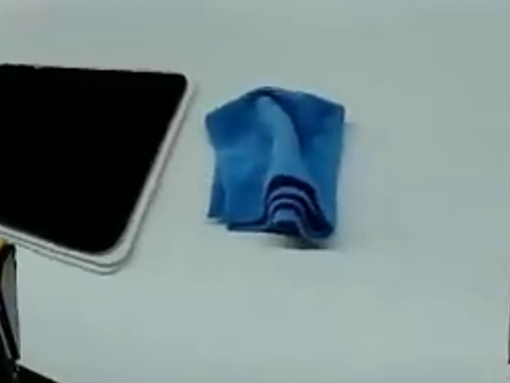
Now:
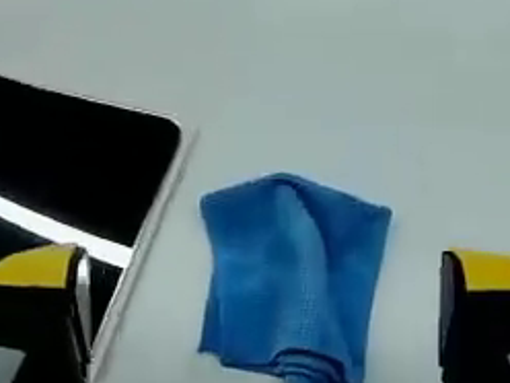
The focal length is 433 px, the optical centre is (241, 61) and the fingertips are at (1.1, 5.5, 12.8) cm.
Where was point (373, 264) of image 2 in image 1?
[335, 146]
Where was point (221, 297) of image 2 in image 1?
[223, 180]
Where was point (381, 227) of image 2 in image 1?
[338, 118]
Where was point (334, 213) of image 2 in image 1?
[301, 108]
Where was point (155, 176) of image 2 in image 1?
[166, 116]
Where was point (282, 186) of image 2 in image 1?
[262, 96]
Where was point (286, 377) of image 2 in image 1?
[276, 231]
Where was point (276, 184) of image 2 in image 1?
[257, 96]
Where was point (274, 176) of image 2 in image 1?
[256, 90]
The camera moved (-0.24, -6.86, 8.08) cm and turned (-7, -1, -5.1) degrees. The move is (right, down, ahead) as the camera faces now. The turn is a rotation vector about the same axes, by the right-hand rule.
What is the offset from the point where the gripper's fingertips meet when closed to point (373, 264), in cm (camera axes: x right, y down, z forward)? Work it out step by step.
Same point in image 1: (335, 146)
Lens distortion: too large to triangulate
Depth by eye ≈ 17.7 cm
Right of the camera ≈ 6.1 cm
Down from the camera ≈ 9.3 cm
From the fingertips = (right, down, depth) - fingertips = (6.1, 9.3, 17.7) - (1.1, 5.5, 12.8) = (5.0, 3.8, 4.9) cm
Would closing now pinch that exact spot? no
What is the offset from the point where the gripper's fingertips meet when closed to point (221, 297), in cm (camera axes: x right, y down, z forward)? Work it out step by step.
Same point in image 1: (223, 180)
Lens distortion: too large to triangulate
Depth by eye ≈ 17.5 cm
Right of the camera ≈ -0.9 cm
Down from the camera ≈ 10.7 cm
From the fingertips = (right, down, depth) - fingertips = (-0.9, 10.7, 17.5) - (1.1, 5.5, 12.8) = (-2.0, 5.2, 4.7) cm
Would closing now pinch that exact spot? no
